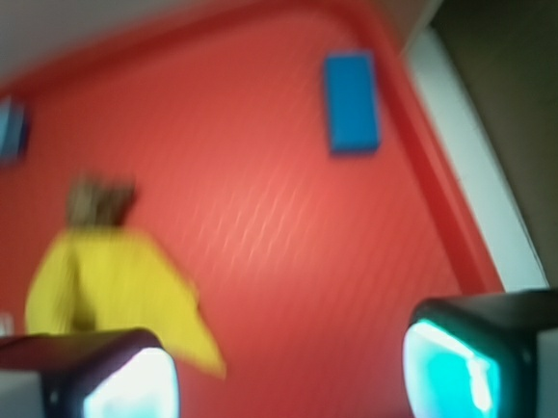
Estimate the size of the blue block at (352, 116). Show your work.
Real size ~ 6.6 cm
Edge pixels: (347, 53), (356, 153)
Size in the image = sqrt((356 - 347)**2 + (153 - 53)**2) = 100 px
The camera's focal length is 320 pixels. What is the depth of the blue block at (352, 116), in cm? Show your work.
Depth = focal length * real size / size in the image = 320 * 6.6 / 100 = 21.1 cm
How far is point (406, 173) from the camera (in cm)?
20.3
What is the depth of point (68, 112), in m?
0.204
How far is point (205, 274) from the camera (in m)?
0.192
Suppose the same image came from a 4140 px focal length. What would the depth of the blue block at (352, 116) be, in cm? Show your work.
Depth = focal length * real size / size in the image = 4140 * 6.6 / 100 = 273.2 cm
